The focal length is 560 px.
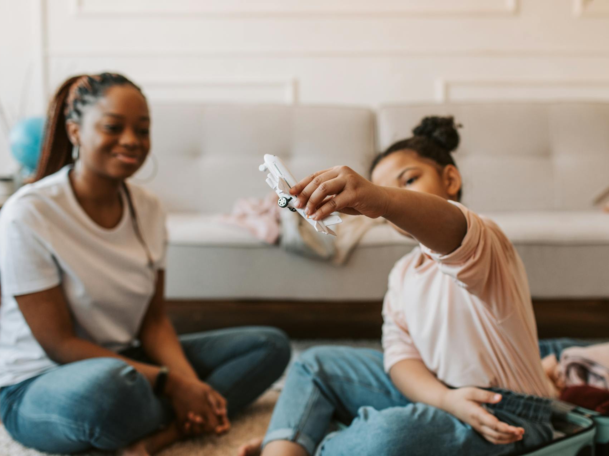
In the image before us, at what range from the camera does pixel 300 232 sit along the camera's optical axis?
1414mm

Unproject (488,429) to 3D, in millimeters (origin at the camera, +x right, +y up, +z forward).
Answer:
(214, -234, 643)

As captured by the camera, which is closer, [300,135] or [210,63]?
[300,135]

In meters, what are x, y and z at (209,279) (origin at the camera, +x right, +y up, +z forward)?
(-0.25, -0.13, 1.47)

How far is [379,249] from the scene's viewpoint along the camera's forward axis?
1392 mm

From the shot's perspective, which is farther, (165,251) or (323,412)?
(165,251)

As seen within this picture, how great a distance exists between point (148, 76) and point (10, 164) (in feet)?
2.29

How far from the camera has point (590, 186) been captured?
151 centimetres

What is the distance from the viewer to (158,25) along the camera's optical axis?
2.30 m

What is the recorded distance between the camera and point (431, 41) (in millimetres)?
2260

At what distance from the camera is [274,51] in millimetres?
2290

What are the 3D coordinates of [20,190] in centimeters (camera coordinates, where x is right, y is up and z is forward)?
(-48, 6, 95)

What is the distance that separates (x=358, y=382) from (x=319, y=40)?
5.67ft

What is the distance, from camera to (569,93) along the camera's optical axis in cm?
226

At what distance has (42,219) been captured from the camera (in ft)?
3.02

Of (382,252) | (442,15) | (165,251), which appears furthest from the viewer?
(442,15)

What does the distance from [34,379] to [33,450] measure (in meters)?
0.12

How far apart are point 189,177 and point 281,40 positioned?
2.81 ft

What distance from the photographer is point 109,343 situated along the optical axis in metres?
1.01

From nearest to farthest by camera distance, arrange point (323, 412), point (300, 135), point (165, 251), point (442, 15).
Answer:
point (323, 412) < point (165, 251) < point (300, 135) < point (442, 15)

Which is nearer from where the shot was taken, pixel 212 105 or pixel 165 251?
pixel 165 251

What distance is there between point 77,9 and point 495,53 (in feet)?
5.65

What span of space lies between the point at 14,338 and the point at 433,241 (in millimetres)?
740
